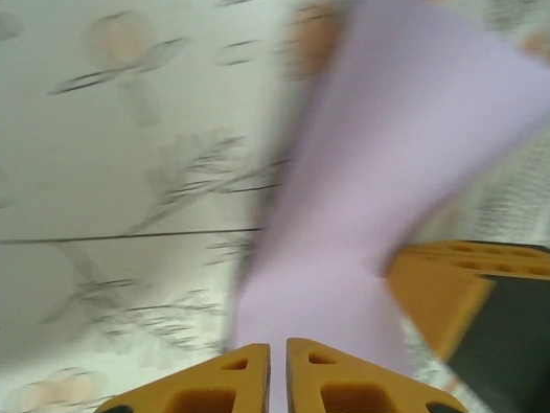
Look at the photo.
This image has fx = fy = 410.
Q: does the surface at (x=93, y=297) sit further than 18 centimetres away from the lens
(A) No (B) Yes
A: A
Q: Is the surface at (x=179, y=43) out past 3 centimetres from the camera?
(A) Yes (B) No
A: A
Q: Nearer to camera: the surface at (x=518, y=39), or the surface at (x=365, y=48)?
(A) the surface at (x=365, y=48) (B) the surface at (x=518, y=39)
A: A
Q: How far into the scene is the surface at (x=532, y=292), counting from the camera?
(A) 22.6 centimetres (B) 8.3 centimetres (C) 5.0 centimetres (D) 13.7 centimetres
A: D
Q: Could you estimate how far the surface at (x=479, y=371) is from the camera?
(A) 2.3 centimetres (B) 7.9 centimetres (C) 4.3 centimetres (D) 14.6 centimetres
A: D
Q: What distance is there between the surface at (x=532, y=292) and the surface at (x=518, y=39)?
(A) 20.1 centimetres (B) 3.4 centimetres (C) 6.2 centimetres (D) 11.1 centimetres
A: D
